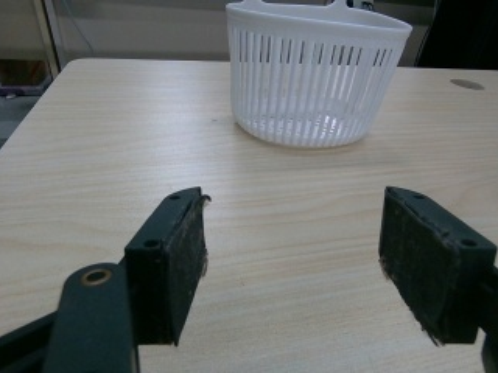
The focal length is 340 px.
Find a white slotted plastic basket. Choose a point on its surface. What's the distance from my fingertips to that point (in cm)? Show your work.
Where the fingertips would meet: at (294, 209), depth ≈ 11.4 cm
White slotted plastic basket: at (315, 55), depth ≈ 23.0 cm
Forward = object depth − fingertip depth = 23.0 − 11.4 = 11.6 cm
Right of the fingertips ≈ 2.4 cm
Down from the fingertips ≈ -9.8 cm
Total distance = √(forward² + right² + down²) = √(11.6² + 2.4² + (-9.8)²) = 15.4 cm
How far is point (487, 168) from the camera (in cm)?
28.6
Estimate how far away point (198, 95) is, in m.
0.355
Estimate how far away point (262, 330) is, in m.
0.139
